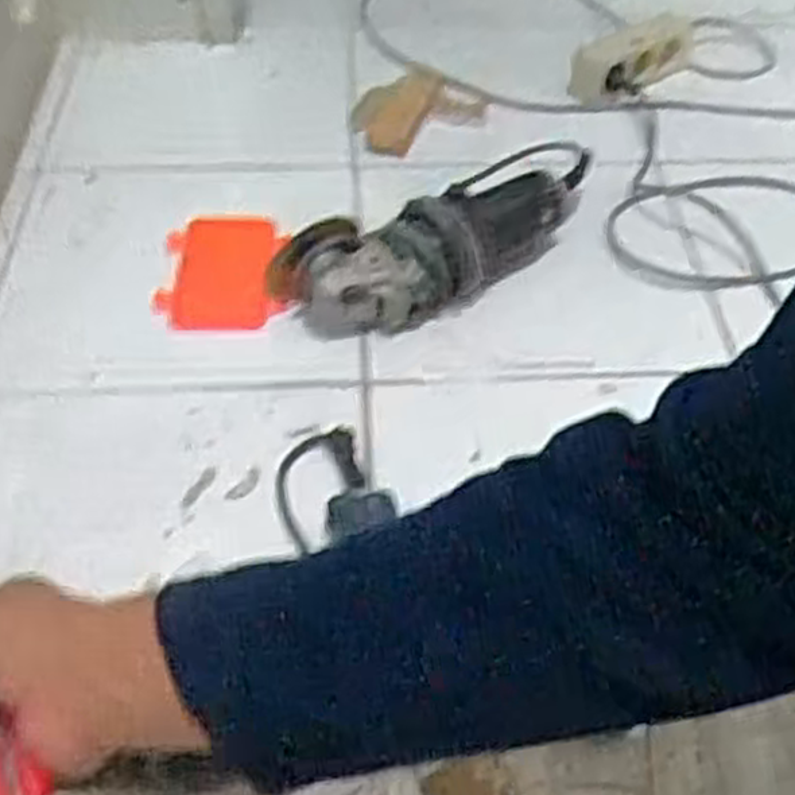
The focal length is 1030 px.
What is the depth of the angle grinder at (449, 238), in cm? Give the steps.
Endpoints: (265, 280), (589, 166)
Physical size: about 29.3 cm
Apparent size = sqrt((589 - 265)^2 + (280 - 166)^2) = 343 px
Distance = focal length * physical size / apparent size = 1030 * 29.3 / 343 = 88.0 cm
